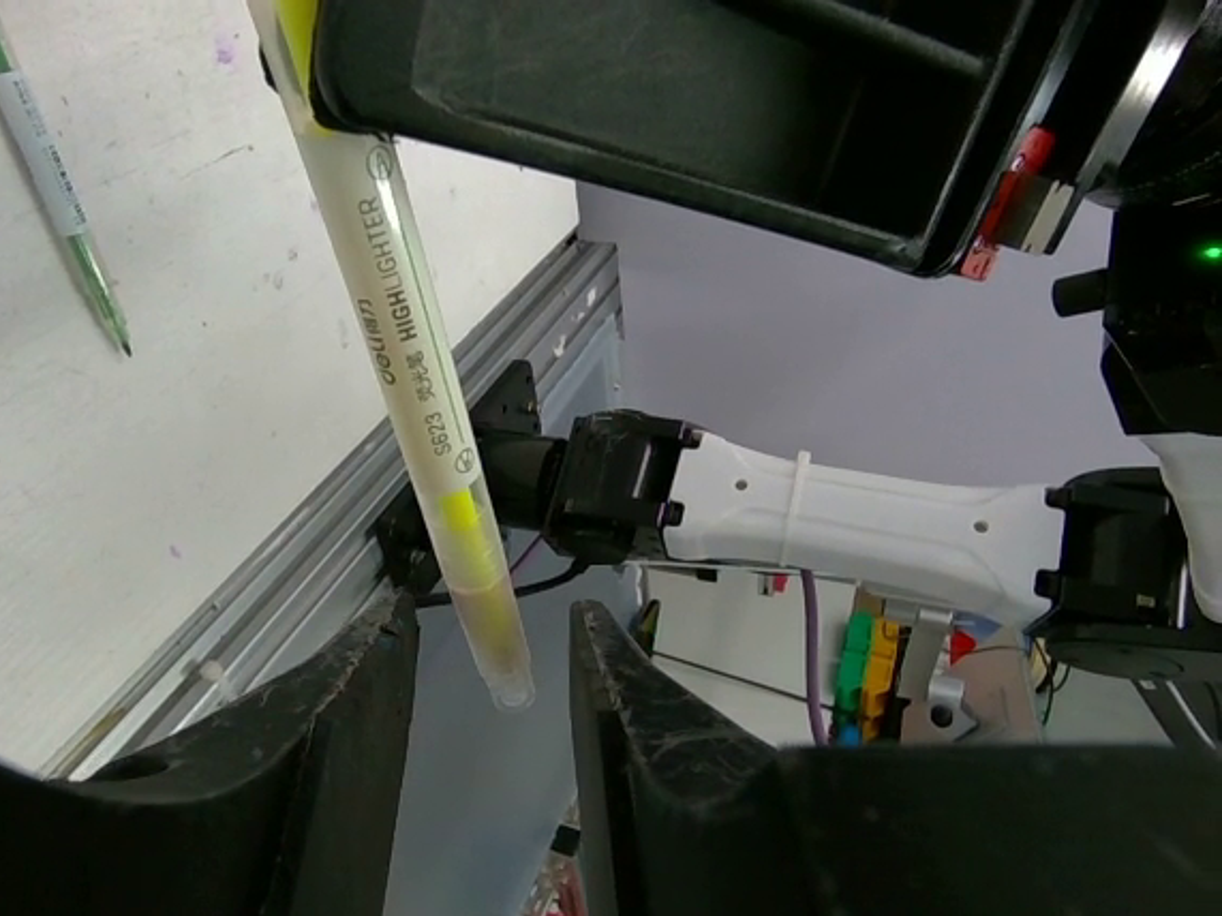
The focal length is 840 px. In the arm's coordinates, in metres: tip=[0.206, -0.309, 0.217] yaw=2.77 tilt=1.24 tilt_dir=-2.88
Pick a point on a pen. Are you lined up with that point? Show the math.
Pen: pixel (20, 112)
Going straight down, the gripper lands: left of the image
Error right in the image ≈ 0.070 m
Error up in the image ≈ 0.106 m
Image right, in the arm's axes = (cos(yaw), sin(yaw)) = (cos(2.77), sin(2.77)) = (-0.932, 0.363)
Image up, in the arm's axes = (-sin(yaw), cos(yaw)) = (-0.363, -0.932)
Move = error right · image right + error up · image up = 0.070 · (-0.932, 0.363) + 0.106 · (-0.363, -0.932) = (-0.104, -0.073) m
Goal = tip + move = (0.206, -0.309) + (-0.104, -0.073) = (0.102, -0.382) m
Distance to move = √((-0.104)² + (-0.073)²) = 0.127 m
Lined up (within 0.02 m)? 0.127 ≥ 0.02, so no
